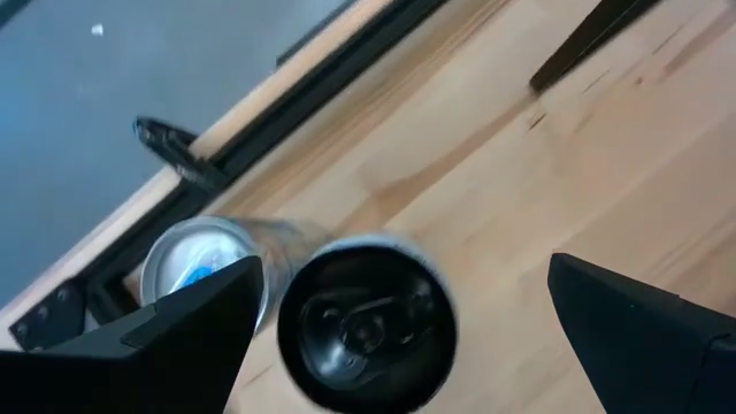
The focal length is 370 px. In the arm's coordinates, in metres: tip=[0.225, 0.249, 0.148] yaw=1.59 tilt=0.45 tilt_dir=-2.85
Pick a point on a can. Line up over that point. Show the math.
Can: at (208, 242)
Going straight down, the gripper lands at: (404, 274)
Gap right in the image: about -0.074 m
Gap up in the image: about 0.009 m
Image right, in the arm's axes = (cos(yaw), sin(yaw)) = (cos(1.59), sin(1.59)) = (-0.019, 1.000)
Image up, in the arm's axes = (-sin(yaw), cos(yaw)) = (-1.000, -0.019)
Move = gap right * image right + gap up * image up = -0.074 * (-0.019, 1.000) + 0.009 * (-1.000, -0.019) = (-0.008, -0.074) m
Target = tip + move = (0.225, 0.249) + (-0.008, -0.074) = (0.217, 0.175) m
Distance to move = sqrt((-0.008)^2 + (-0.074)^2) = 0.074 m
Lined up before moving (within 0.02 m)? 0.074 >= 0.02, so no
